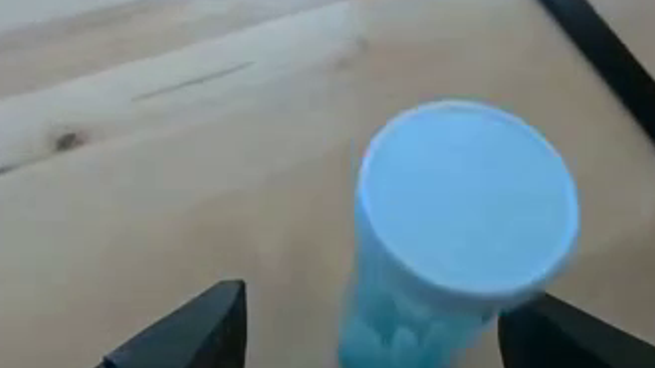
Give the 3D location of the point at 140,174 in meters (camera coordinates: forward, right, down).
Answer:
(0.143, -0.042, -0.002)

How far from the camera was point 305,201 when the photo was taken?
14.2cm

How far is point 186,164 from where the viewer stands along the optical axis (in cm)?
14.5

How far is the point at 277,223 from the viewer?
13.9 centimetres

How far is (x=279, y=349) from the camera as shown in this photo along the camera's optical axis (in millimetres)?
125

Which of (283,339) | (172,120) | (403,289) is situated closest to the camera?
(403,289)

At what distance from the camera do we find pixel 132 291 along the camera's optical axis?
0.425ft

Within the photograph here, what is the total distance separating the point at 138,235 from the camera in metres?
0.14

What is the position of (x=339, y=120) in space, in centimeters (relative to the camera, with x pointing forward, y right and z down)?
(15.3, 0.3, -1.5)

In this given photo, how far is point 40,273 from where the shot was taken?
13.0cm

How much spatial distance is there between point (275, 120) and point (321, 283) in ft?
0.14

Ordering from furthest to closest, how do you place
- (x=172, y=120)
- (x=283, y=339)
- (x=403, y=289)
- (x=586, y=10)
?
(x=586, y=10), (x=172, y=120), (x=283, y=339), (x=403, y=289)

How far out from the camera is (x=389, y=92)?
0.520 feet

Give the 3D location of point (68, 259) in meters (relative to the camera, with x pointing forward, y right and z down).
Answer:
(0.132, -0.053, 0.016)

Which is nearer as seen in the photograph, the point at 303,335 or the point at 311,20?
the point at 303,335

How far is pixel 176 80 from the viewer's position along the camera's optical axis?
0.513ft

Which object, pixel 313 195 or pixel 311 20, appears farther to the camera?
pixel 311 20

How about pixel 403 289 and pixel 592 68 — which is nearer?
pixel 403 289

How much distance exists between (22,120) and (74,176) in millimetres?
20

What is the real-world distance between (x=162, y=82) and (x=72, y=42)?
1.03 inches

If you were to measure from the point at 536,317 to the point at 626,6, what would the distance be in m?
0.12

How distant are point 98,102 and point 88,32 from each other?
2.2 cm
